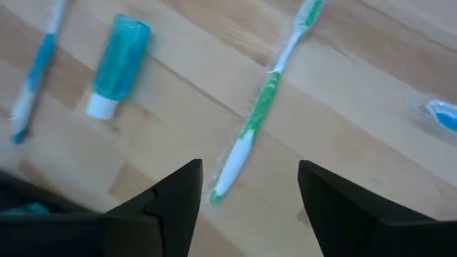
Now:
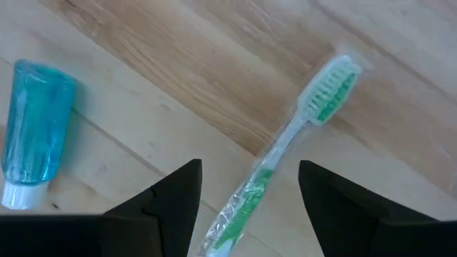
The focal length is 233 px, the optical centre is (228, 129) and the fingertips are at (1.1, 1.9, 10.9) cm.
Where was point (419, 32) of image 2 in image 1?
out of view
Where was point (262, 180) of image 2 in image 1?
[272, 80]
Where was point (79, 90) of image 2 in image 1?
[153, 39]
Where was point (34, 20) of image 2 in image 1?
out of view
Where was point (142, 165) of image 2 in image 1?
[188, 86]
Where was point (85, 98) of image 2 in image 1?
[155, 43]
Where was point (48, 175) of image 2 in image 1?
[120, 95]
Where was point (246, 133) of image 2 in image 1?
[259, 52]
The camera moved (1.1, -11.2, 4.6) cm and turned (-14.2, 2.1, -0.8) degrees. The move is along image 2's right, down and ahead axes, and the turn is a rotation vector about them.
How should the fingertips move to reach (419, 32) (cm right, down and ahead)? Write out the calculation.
Same point in image 1: out of view, so can't triangulate
Depth by eye ≈ 10.0 cm
Right of the camera = (x - centre x) · depth / focal length = (419 - 228) · 10.0 / 233 = 8.2 cm
Down from the camera = (y - centre y) · depth / focal length = (32 - 129) · 10.0 / 233 = -4.2 cm
Offset = (right, down, depth) - fingertips = (8.2, -4.2, 10.0) - (1.1, 1.9, 10.9) = (7.1, -6.1, -0.9) cm
Between the fingers? no
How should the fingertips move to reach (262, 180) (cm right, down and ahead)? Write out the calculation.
Same point in image 1: (272, 80)
Lens distortion: small
Corrected for the turn = (272, 80) rotated by (14.2, -2.1, 0.8) degrees = (268, 16)
Parallax in y = 16 - 180 = -164 px
Pixels from centre = 16 - 129 = -113 px
Depth = (focal length · move down - pixels from centre · move ahead) / parallax = (233 · (-11.2) - (-113) · 4.6) / (-164) = (-2609.6 - (-519.8)) / (-164) = -2089.8 / (-164) = 12.7 cm
Right of the camera = (x - centre x) · depth / focal length = (262 - 228) · 12.7 / 233 = 1.9 cm
Down from the camera = (y - centre y) · depth / focal length = (180 - 129) · 12.7 / 233 = 2.8 cm
Offset = (right, down, depth) - fingertips = (1.9, 2.8, 12.7) - (1.1, 1.9, 10.9) = (0.8, 0.9, 1.8) cm
Between the fingers? maybe
